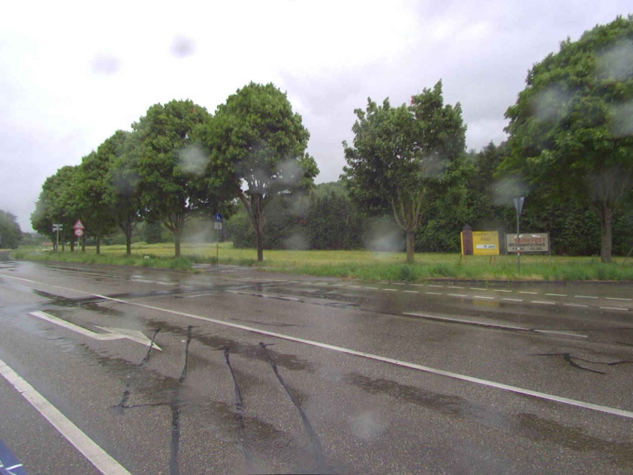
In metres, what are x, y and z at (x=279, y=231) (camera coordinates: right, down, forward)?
(-6.53, -0.96, 68.32)

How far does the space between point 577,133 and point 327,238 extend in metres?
42.5

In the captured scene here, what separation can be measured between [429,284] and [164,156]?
2085 cm

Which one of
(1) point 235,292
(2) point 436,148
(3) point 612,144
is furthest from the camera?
(2) point 436,148

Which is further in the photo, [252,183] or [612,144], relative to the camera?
[252,183]

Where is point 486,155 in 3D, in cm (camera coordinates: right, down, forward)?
(1917, -901, 4577)

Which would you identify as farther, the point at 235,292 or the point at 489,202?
the point at 489,202

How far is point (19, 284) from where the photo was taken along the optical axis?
46.8 feet

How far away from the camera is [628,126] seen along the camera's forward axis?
16.4m

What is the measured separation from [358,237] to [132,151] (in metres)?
33.6

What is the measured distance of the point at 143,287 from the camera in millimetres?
13015

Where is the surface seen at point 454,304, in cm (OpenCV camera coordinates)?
(523, 249, 1530)

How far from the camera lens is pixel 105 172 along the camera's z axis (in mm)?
35097

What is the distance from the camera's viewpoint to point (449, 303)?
15290 millimetres

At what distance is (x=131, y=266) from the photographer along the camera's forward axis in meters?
23.4

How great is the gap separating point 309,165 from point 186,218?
12.8 metres

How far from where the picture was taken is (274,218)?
69032 millimetres

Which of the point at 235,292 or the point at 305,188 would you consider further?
the point at 305,188

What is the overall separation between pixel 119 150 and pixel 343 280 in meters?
28.3

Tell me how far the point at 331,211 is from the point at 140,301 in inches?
2001

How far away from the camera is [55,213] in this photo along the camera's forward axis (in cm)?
4762

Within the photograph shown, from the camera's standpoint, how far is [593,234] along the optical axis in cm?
3696

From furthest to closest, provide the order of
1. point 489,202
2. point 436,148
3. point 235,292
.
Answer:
point 489,202, point 436,148, point 235,292
